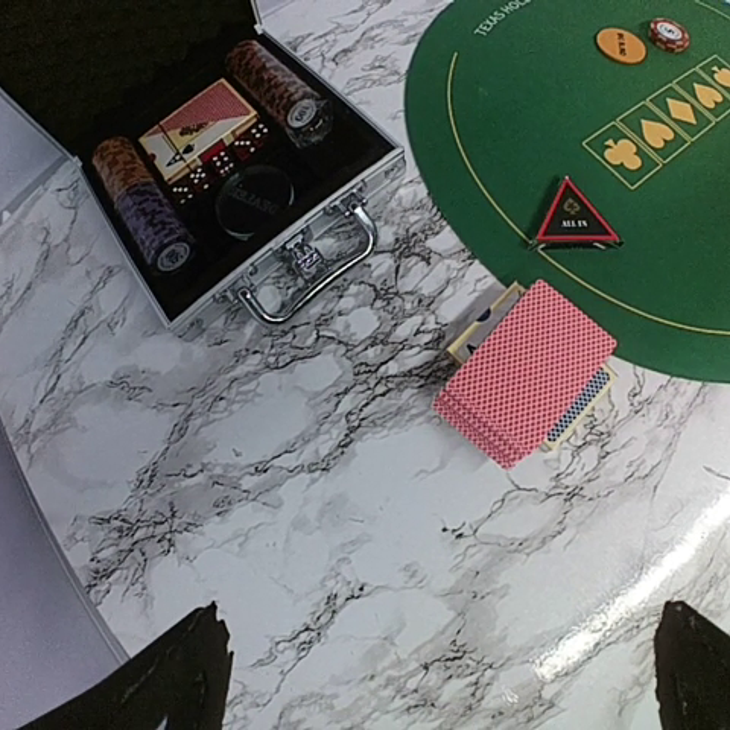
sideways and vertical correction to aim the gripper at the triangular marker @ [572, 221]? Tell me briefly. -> Shift it 9.6 centimetres to the right and 4.3 centimetres up.
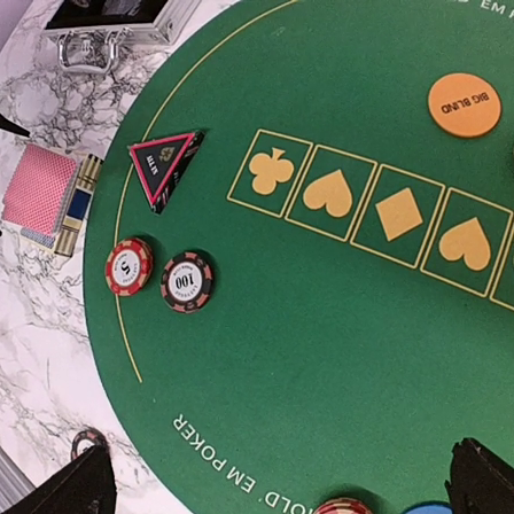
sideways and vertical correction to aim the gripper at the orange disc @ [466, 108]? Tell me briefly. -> Shift it 12.1 centimetres to the right and 8.6 centimetres up.
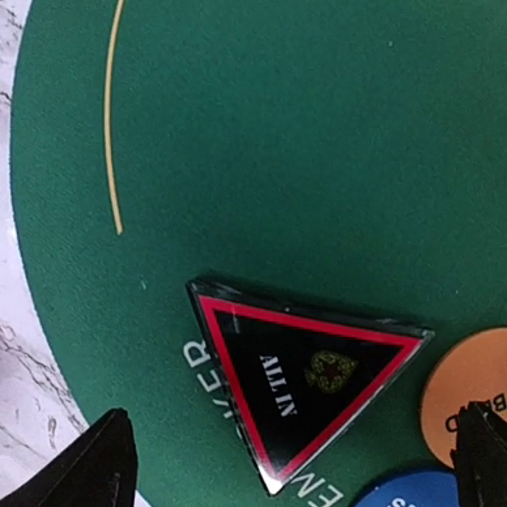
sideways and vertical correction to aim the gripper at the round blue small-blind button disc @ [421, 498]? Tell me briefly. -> Shift it 4.0 centimetres to the right and 4.8 centimetres down.
